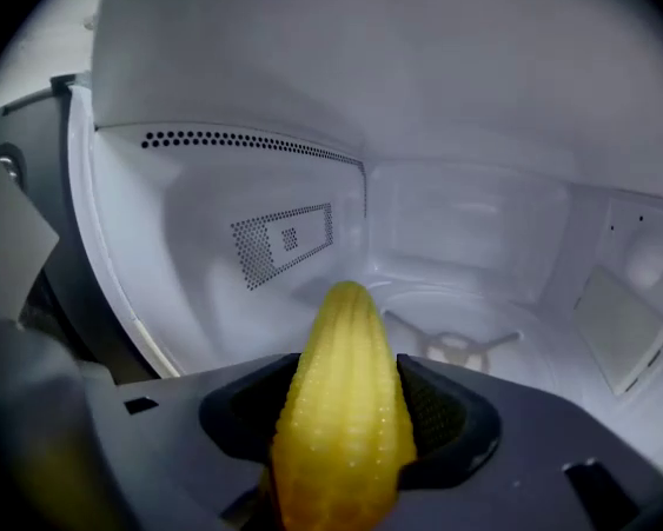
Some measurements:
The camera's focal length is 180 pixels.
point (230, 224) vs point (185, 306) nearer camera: point (185, 306)
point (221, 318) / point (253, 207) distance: 8.8 centimeters
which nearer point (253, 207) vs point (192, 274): point (192, 274)
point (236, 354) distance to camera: 13.3 centimeters
